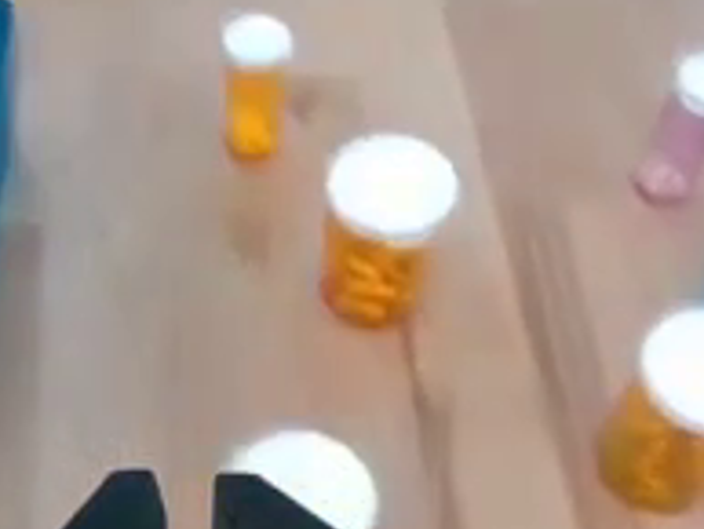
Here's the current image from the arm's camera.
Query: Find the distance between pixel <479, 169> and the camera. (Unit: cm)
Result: Estimated at 52 centimeters.
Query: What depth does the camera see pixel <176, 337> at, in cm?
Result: About 46 centimeters from the camera.
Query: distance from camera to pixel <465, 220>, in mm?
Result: 507 millimeters from the camera.
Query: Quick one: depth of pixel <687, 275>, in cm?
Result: The camera is 50 centimeters from pixel <687, 275>.
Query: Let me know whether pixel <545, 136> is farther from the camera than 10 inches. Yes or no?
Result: Yes
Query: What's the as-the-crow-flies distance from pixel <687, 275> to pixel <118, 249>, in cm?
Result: roughly 22 centimeters
